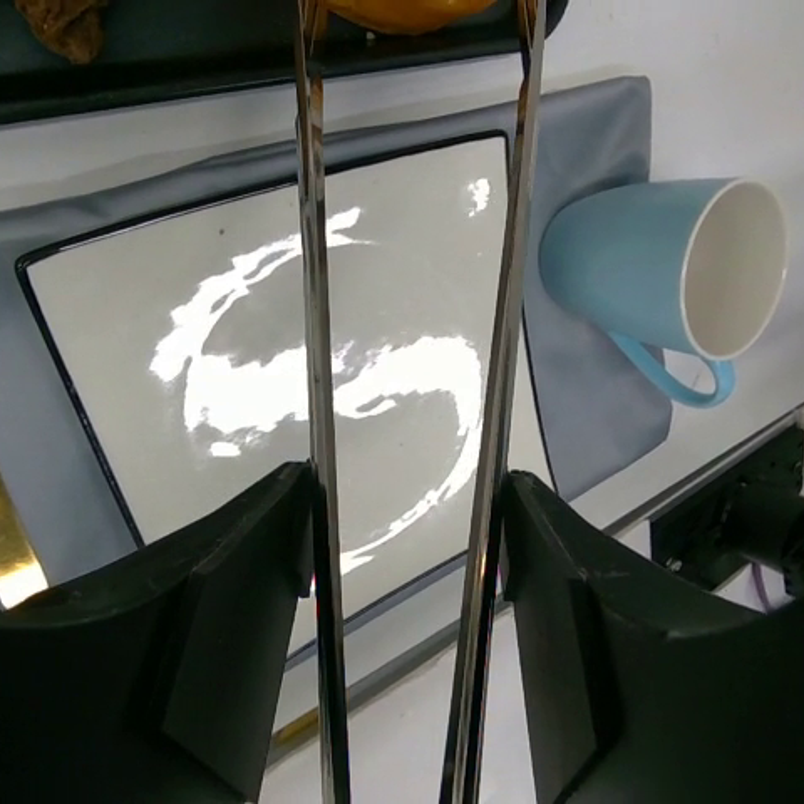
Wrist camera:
<question>Where is the blue cup located with respect to the camera? Answer as x, y, z in m, with axes x right, y down, z forward.</question>
<answer>0.105, -0.061, 0.282</answer>
